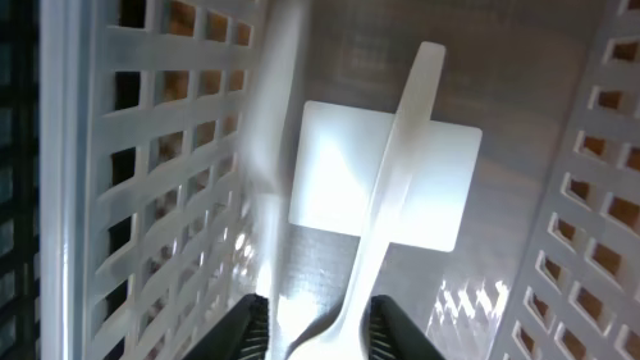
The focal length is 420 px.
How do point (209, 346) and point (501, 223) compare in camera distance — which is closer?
point (209, 346)

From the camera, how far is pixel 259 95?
0.465 ft

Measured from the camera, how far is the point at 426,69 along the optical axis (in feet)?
0.442

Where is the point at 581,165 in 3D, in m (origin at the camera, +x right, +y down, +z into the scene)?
(0.084, -0.005, 0.134)

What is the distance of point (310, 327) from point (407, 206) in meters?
0.061

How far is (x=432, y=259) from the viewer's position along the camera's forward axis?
0.154 m

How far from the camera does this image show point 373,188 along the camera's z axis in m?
0.146

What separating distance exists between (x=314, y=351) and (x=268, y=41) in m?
0.118

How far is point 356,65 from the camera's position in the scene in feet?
0.452

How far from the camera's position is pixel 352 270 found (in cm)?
15.5

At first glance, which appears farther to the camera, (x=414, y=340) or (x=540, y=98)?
(x=540, y=98)

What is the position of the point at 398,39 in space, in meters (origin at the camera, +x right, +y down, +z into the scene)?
(0.026, -0.046, 0.135)

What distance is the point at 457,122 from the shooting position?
141 mm

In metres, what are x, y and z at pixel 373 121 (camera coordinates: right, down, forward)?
(0.018, -0.020, 0.141)

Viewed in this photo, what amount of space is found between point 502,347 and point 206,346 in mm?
132

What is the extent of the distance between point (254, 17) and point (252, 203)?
2.50 inches

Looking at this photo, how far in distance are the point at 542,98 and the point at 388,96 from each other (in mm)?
50

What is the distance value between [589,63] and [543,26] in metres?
0.019

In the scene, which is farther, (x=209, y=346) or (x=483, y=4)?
(x=483, y=4)

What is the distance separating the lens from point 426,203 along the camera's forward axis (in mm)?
148

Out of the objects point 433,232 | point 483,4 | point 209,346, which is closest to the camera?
point 209,346

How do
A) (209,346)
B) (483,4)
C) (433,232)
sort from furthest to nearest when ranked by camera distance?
(433,232) > (483,4) > (209,346)

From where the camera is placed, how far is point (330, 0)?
0.133m
